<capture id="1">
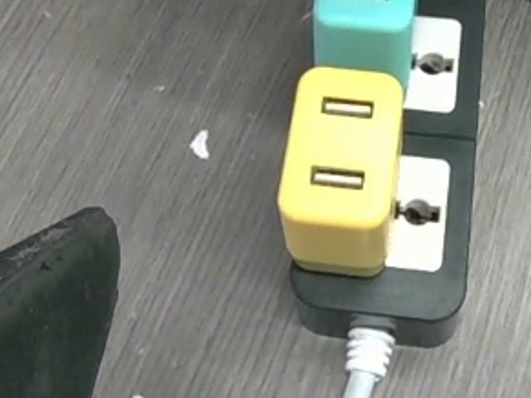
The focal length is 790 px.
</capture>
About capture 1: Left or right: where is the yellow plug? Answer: right
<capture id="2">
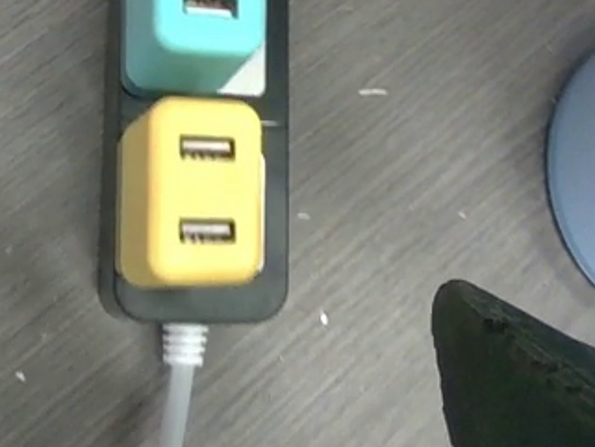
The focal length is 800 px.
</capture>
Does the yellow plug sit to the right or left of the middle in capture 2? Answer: left
